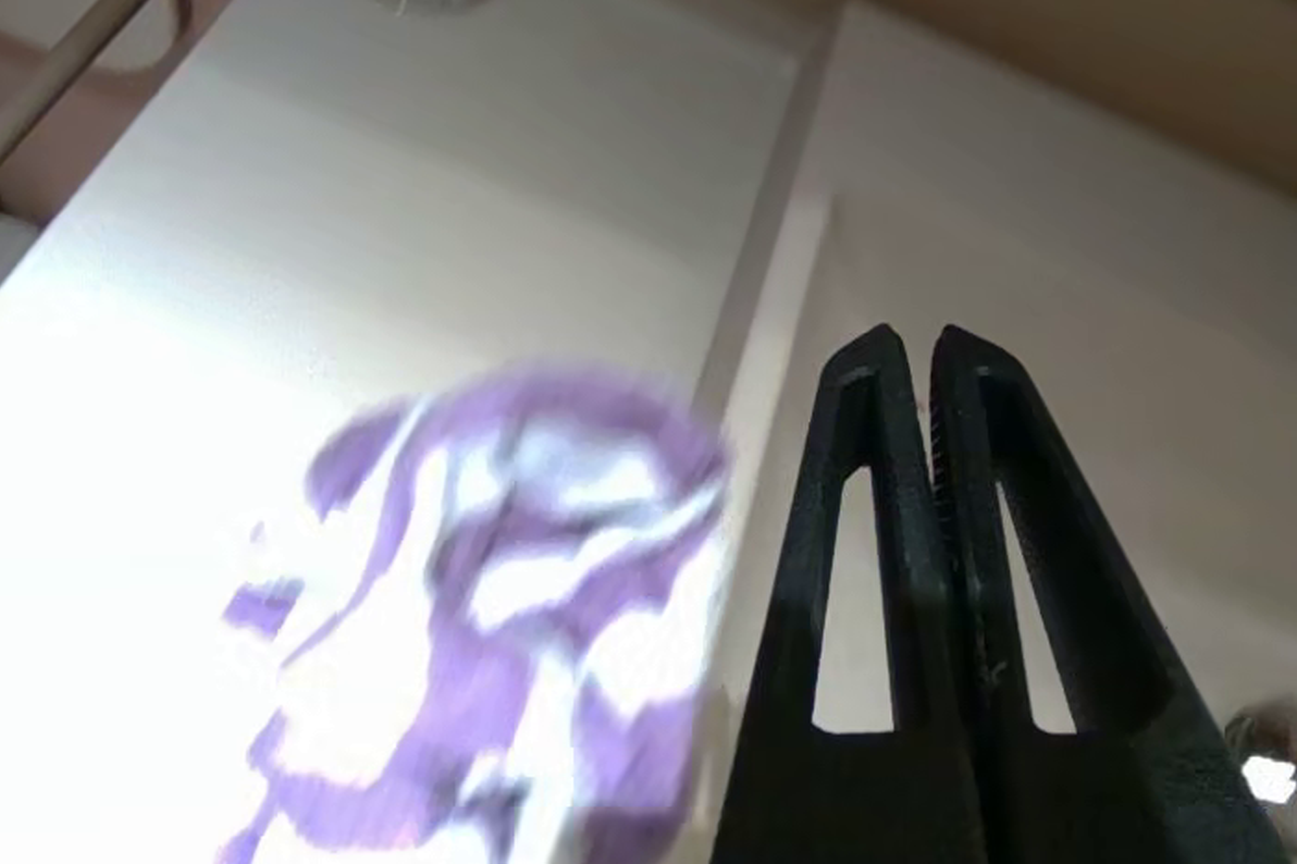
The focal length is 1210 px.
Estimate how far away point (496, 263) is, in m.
0.45
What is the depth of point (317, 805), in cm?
27.2
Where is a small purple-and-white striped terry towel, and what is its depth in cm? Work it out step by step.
Position in the image: (478, 598)
Endpoints: (277, 691), (693, 715)
Span in the image = sqrt((693 - 277)^2 + (715 - 691)^2) = 417 px
Physical span: about 9.4 cm
Distance from the camera = focal length * physical span / span in the image = 1210 * 9.4 / 417 = 27.3 cm
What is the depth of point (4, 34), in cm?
67.7
